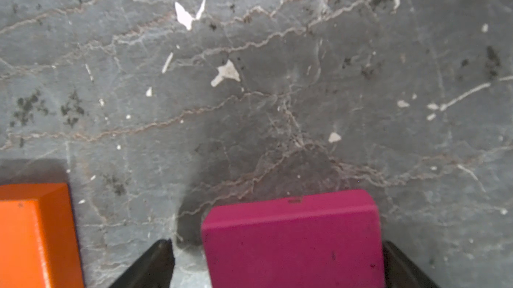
Camera-to-magenta brick near column 291, row 257 range? Round it. Don't use digits. Three inches.
